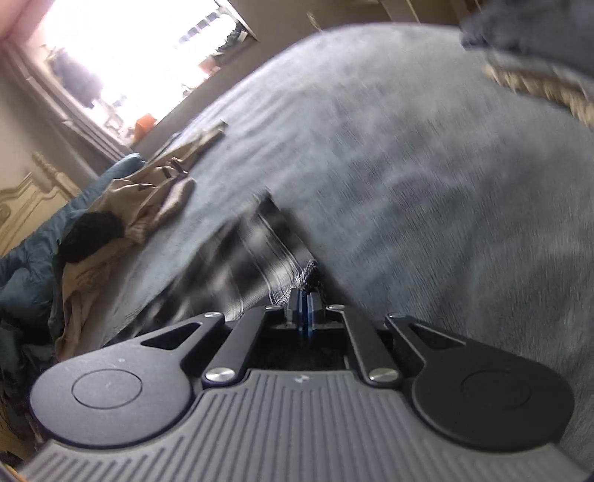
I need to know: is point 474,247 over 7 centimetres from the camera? Yes.
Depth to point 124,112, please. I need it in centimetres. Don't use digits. Two hundred five centimetres.
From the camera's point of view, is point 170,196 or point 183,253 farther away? Point 170,196.
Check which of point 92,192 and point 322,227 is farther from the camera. Point 92,192.
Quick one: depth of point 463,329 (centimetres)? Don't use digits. Twelve centimetres.
